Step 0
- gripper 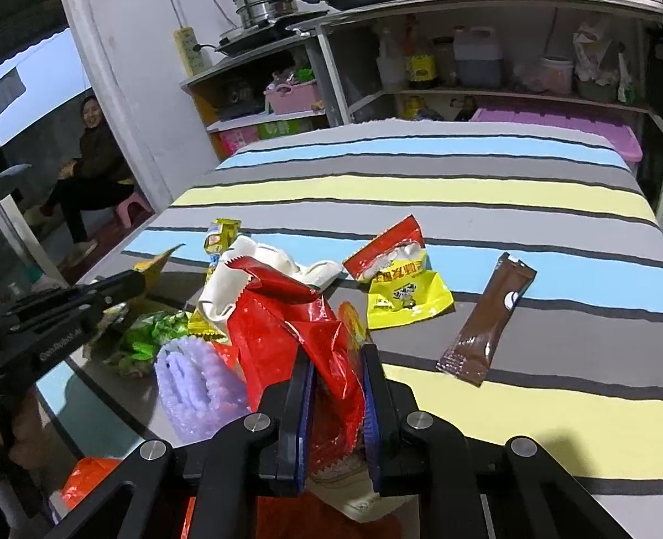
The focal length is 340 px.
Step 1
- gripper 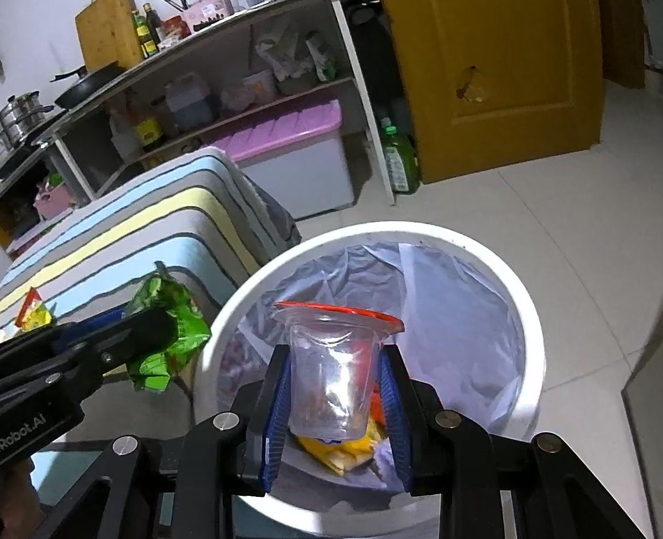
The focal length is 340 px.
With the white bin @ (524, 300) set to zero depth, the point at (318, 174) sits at 0.863 m.
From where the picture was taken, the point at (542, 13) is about 0.702 m away.
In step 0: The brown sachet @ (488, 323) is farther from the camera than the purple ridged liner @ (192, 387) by 0.034 m.
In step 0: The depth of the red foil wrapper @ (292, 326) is 0.113 m.
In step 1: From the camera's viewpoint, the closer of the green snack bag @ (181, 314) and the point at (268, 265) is the green snack bag @ (181, 314).
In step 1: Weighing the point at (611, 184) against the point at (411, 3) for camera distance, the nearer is the point at (411, 3).
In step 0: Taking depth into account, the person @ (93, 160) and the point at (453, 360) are 2.181 m apart.
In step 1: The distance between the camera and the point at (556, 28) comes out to 0.731 m.
